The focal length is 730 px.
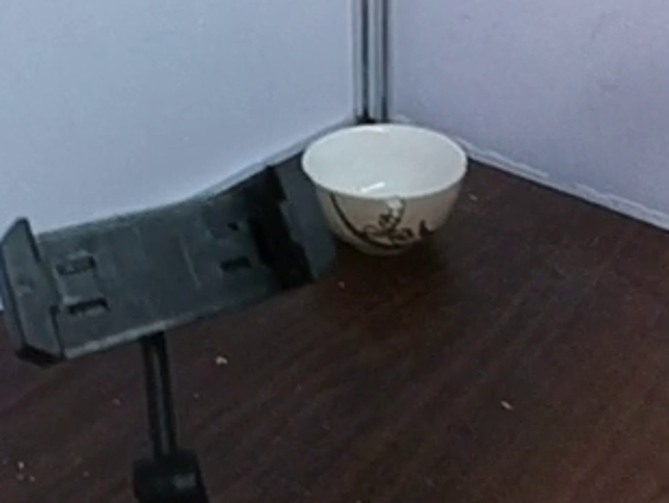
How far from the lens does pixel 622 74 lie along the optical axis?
0.580 meters

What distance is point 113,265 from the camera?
15.6 centimetres

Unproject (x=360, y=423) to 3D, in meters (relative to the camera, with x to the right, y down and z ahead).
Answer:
(0.014, 0.095, 0.395)

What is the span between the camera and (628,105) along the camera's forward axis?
1.929 ft

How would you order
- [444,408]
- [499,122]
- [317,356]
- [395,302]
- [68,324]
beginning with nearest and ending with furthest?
1. [68,324]
2. [444,408]
3. [317,356]
4. [395,302]
5. [499,122]

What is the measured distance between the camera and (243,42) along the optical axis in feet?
2.035

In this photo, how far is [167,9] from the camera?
54.9 centimetres

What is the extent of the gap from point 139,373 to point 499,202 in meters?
0.320

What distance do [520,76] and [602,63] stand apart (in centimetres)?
8.7

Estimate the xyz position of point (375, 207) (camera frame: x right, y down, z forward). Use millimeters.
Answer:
(27, -29, 477)

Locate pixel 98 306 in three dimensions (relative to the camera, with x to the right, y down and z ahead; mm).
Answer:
(-50, 12, 150)

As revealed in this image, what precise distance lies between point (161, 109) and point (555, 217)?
0.331 meters

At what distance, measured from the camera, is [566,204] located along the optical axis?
0.584 meters

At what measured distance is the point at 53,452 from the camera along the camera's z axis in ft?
1.245

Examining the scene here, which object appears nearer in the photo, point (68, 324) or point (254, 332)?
point (68, 324)

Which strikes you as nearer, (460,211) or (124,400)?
(124,400)

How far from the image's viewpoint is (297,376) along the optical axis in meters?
0.429

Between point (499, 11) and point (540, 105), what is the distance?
9.5cm

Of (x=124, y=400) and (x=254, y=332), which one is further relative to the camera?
(x=254, y=332)

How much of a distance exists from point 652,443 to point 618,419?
25 millimetres

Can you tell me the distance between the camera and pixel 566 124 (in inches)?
25.26

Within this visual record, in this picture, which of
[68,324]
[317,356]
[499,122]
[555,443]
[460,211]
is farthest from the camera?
[499,122]

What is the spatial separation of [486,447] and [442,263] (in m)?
0.172
